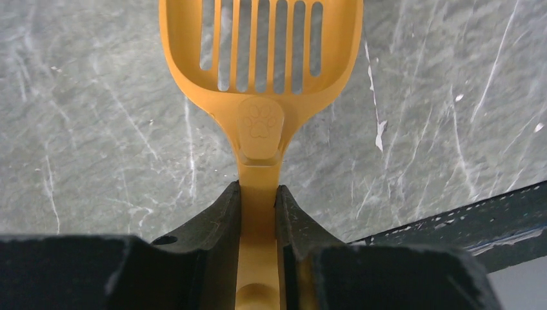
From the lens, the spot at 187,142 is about 25.9 centimeters away.
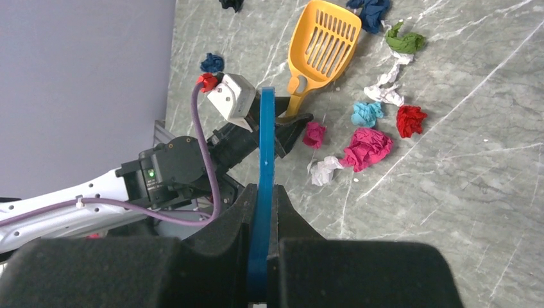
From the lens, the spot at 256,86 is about 54.4 centimeters away.
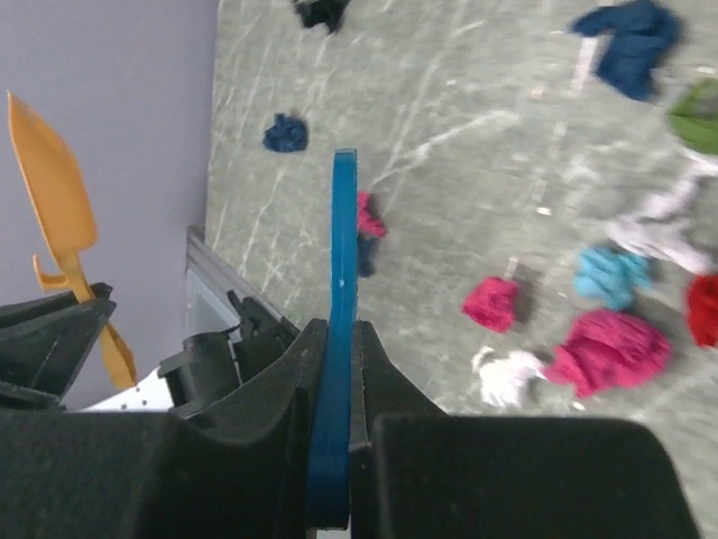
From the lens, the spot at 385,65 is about 43.4 centimeters away.
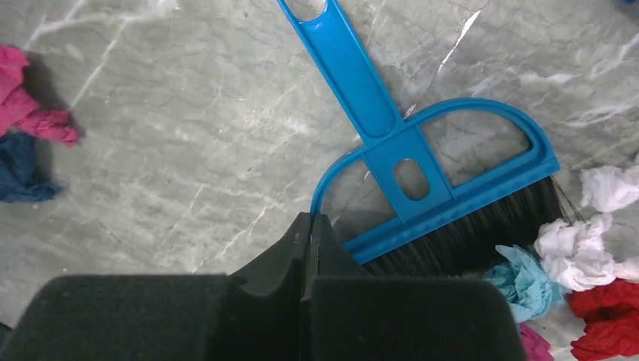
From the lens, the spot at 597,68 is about 12.2 centimeters away.
